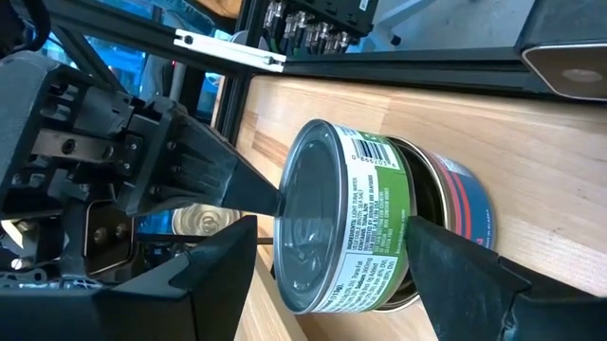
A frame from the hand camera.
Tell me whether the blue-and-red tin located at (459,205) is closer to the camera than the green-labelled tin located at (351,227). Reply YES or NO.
NO.
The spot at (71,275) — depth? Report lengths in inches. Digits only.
6.7
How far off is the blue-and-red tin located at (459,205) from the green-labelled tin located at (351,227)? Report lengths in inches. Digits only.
2.2
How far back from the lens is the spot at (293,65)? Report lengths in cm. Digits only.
35.2
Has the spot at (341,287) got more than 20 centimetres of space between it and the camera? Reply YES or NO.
NO.
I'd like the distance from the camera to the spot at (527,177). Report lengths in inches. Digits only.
5.6
